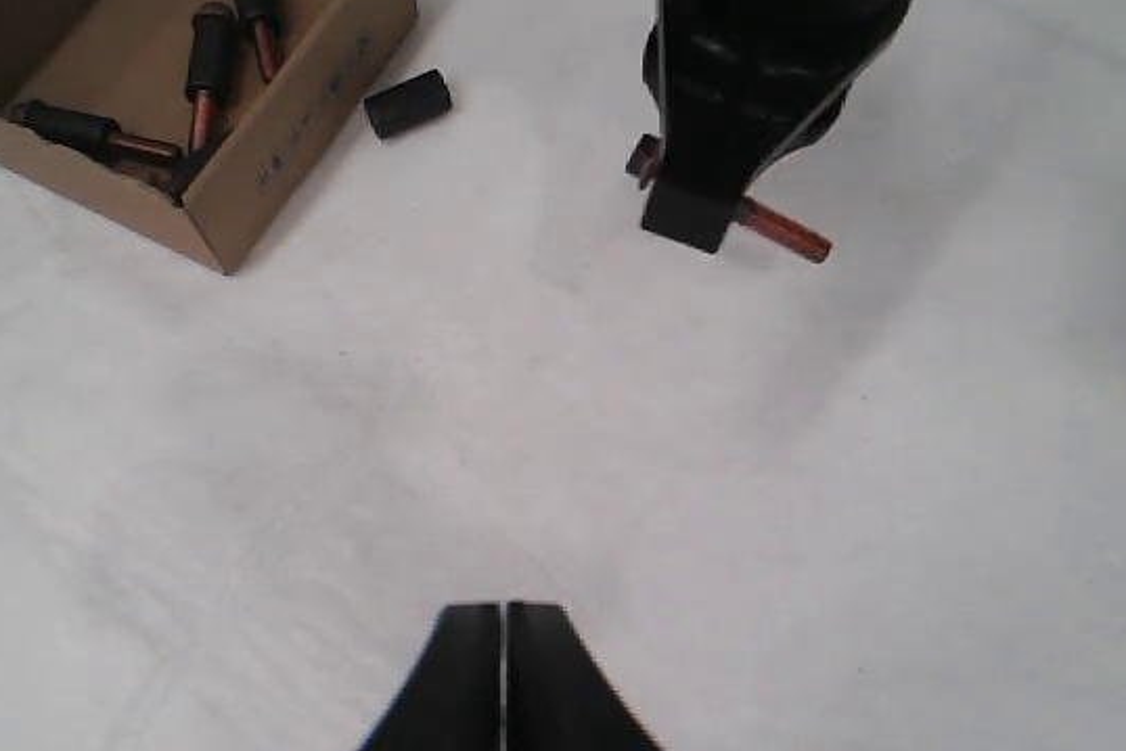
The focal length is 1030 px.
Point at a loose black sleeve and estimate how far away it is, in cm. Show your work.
Location: (407, 107)
Edges: (369, 123), (448, 88)
Size in pixels = √((448 - 369)² + (123 - 88)²) = 86 px
True size ≈ 3.5 cm
Depth = focal length × true size / size in pixels = 1030 × 3.5 / 86 = 41.9 cm
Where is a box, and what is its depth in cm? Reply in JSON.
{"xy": [291, 147], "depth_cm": 41.1}
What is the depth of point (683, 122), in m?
0.234
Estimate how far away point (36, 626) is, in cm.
36.5
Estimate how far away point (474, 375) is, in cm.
38.8
